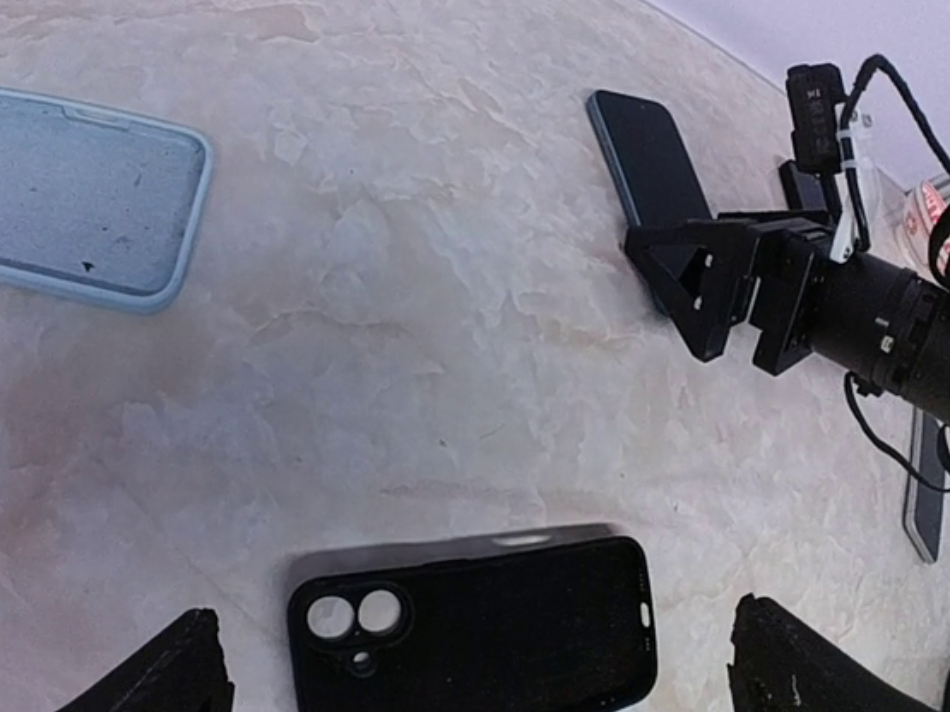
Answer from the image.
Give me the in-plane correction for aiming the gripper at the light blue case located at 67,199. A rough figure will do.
left: 15 centimeters / up: 5 centimeters
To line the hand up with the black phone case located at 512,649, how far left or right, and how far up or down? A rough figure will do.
right: 2 centimeters / down: 11 centimeters
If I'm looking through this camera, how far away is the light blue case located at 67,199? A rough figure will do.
19 centimeters
